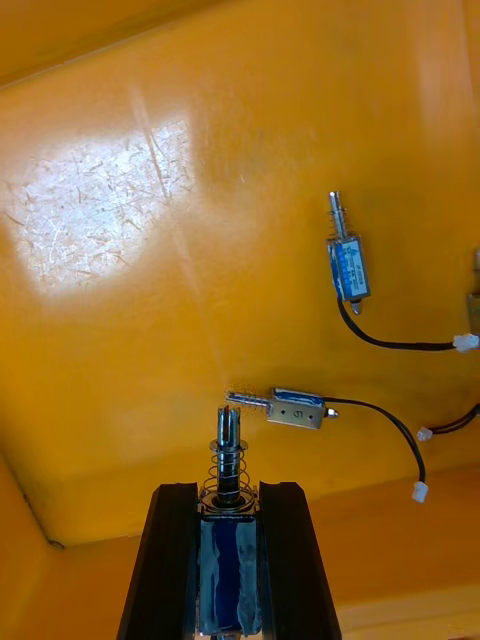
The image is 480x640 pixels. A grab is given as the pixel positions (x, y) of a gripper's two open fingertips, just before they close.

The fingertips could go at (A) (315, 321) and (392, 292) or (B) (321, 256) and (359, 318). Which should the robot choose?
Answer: A

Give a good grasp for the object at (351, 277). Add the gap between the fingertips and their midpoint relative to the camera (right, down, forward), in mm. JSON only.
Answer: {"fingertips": [[308, 287], [384, 259]], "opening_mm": 40, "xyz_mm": [58, -19, 198]}

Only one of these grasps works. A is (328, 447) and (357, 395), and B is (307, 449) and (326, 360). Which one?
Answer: B

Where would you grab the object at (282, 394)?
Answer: [[280, 432], [291, 371]]

